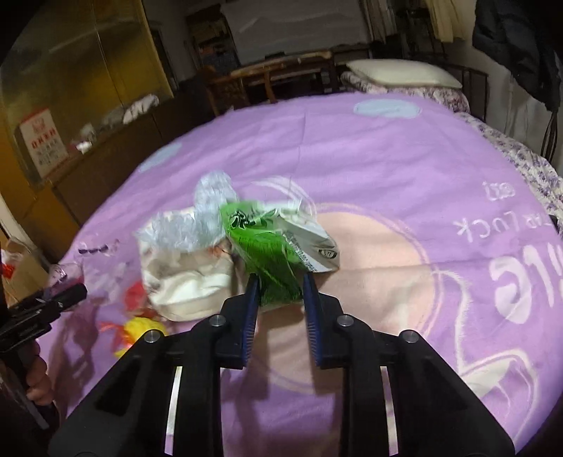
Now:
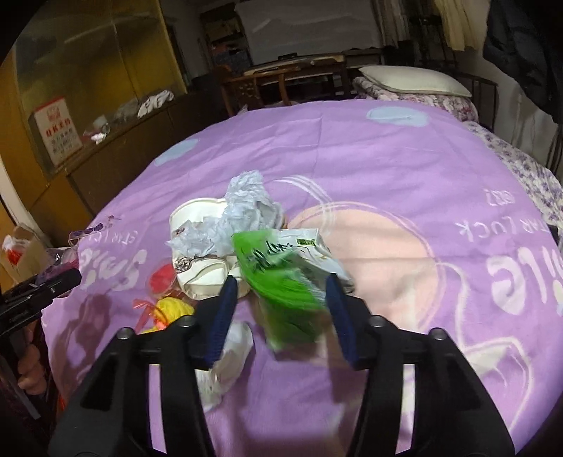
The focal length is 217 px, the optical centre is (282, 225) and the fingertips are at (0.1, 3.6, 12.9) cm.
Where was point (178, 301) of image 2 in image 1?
[147, 321]
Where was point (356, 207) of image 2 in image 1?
[341, 210]
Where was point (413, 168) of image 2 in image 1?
[404, 162]
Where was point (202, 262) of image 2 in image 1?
[173, 278]
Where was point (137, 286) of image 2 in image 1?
[117, 301]
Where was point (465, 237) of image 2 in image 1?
[464, 237]
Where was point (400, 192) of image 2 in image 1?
[390, 189]
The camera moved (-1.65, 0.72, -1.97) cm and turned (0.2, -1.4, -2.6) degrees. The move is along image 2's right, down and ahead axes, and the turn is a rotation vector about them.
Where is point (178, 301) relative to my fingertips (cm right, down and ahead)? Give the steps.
Same point in image 1: (147, 321)
Lens distortion: too large to triangulate
Depth: about 13.8 cm
Right of the camera: about -7.6 cm
Down from the camera: about 5.6 cm
Offset = (right, down, depth) - fingertips = (-7.6, 5.6, 13.8) - (0.1, 3.6, 12.9) = (-7.7, 2.0, 0.9) cm
Is that point where the fingertips would close? no
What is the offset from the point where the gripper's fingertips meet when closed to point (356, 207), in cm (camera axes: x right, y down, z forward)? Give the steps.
Same point in image 1: (341, 210)
Lens distortion: small
Without the rotation = (341, 210) rotated by (-0.2, 1.4, 2.6) degrees = (347, 213)
Parallax in x = 347 - 356 = -9 px, too small to triangulate
Depth: about 21.4 cm
Right of the camera: about 7.6 cm
Down from the camera: about -1.8 cm
Offset = (right, down, depth) - fingertips = (7.6, -1.8, 21.4) - (0.1, 3.6, 12.9) = (7.5, -5.4, 8.5) cm
Is that point where the fingertips would close? no
